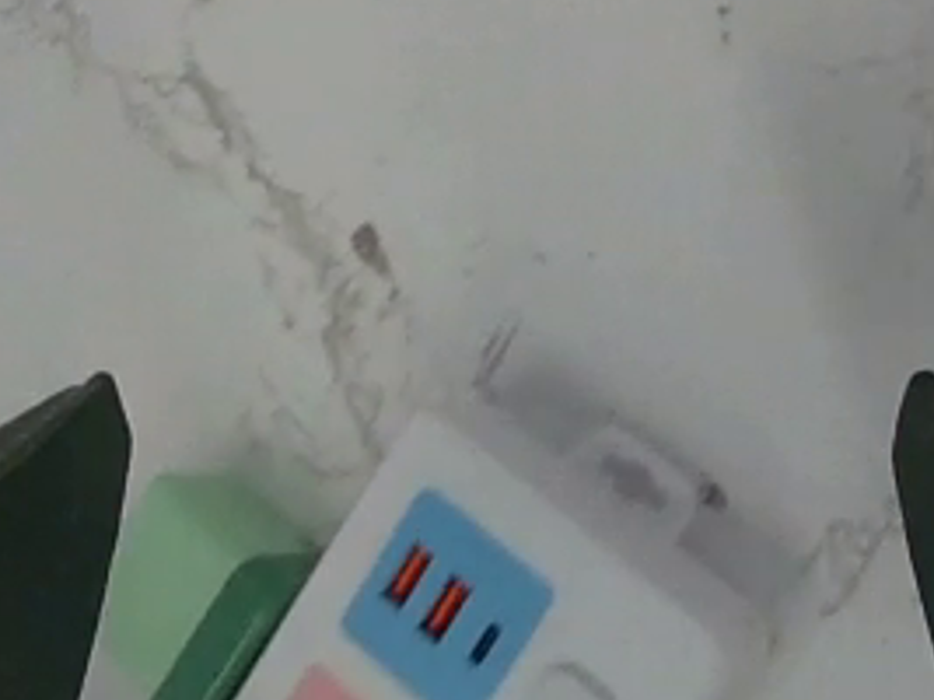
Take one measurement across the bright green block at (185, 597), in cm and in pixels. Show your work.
Real span ≈ 4.9 cm
Endpoints: (133, 682), (257, 483)
Span in the image = sqrt((257 - 133)^2 + (682 - 483)^2) = 234 px
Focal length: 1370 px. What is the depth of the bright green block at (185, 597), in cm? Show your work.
Depth = focal length * real span / span in the image = 1370 * 4.9 / 234 = 28.7 cm
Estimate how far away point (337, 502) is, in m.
0.304
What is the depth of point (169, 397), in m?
0.327
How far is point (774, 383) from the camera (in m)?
0.268
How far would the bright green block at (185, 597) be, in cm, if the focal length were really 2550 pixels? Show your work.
Depth = focal length * real span / span in the image = 2550 * 4.9 / 234 = 53.4 cm
